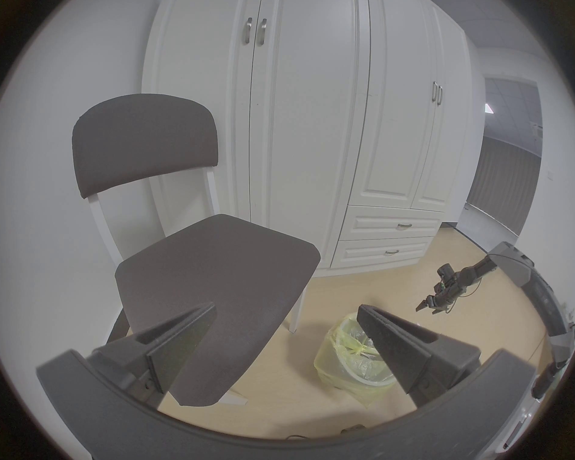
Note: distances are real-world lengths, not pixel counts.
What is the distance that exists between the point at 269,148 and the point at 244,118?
127 millimetres

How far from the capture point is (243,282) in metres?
0.265

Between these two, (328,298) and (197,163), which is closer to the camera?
(197,163)

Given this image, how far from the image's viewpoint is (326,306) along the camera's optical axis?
2.315 feet

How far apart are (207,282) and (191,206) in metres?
0.413

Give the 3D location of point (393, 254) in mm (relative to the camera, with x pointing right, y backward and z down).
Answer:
(665, -858, 152)

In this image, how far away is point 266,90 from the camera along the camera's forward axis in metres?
0.387

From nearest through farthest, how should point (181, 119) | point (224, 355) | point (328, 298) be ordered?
1. point (224, 355)
2. point (181, 119)
3. point (328, 298)

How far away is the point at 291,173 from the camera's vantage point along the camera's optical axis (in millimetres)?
542

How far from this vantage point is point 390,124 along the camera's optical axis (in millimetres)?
474

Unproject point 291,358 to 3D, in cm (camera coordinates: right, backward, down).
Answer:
(1.7, -48.3, 48.2)

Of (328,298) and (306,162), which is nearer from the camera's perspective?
(306,162)

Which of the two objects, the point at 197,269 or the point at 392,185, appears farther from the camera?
the point at 392,185

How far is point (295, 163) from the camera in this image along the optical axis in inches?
20.71

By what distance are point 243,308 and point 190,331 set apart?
0.565ft

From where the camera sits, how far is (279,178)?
0.545 metres

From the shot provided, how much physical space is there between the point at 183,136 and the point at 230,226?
27.8 centimetres

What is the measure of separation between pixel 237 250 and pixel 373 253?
0.773m

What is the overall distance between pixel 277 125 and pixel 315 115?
131 millimetres

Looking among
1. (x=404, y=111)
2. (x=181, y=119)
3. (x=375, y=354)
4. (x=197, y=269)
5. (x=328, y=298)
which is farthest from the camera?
(x=328, y=298)

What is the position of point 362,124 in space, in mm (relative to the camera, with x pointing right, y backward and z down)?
(273, -472, -384)

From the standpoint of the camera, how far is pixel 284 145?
0.489m

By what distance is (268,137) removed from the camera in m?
0.466
